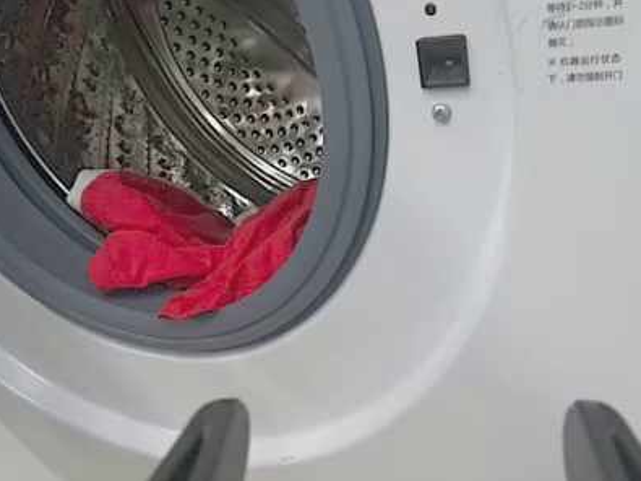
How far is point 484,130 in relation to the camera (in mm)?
331

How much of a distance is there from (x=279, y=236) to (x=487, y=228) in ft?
0.484

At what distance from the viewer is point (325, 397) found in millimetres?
444

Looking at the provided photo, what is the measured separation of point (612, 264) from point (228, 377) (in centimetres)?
24.5

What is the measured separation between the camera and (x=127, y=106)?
28.10 inches

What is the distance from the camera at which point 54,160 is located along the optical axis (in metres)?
0.555

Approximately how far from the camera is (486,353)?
36.2cm

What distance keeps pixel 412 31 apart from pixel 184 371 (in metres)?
0.259

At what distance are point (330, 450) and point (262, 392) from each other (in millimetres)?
55

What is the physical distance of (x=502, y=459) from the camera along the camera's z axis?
1.278 feet

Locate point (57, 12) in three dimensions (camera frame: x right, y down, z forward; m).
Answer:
(-0.206, -0.179, 0.657)

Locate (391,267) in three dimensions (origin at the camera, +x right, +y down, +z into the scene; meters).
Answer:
(0.036, 0.015, 0.387)

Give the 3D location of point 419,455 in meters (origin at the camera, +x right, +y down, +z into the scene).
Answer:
(0.054, 0.116, 0.412)

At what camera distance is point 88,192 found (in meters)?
0.529

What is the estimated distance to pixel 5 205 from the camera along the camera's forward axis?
50.8 centimetres

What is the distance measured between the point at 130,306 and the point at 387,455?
0.182 meters

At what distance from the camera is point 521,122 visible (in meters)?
0.307
